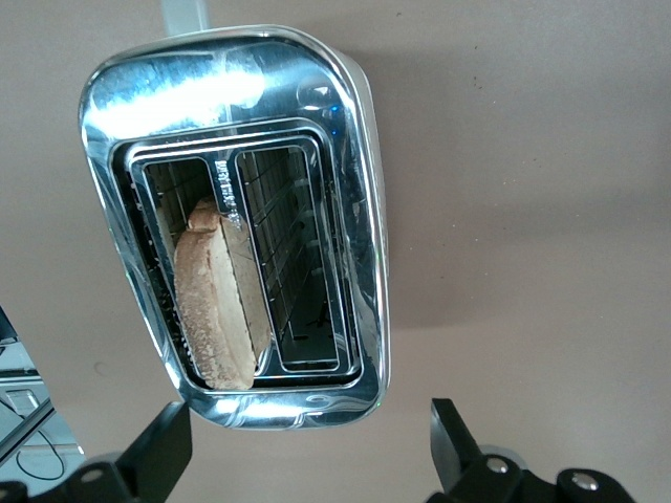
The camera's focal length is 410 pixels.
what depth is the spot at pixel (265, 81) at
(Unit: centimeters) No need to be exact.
Approx. 19 cm
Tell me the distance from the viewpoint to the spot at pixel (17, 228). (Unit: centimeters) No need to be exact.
Approx. 45 cm
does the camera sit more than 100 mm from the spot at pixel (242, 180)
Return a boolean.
True
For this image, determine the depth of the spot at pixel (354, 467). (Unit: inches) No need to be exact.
Approx. 22 in
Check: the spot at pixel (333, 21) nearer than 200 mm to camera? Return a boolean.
False
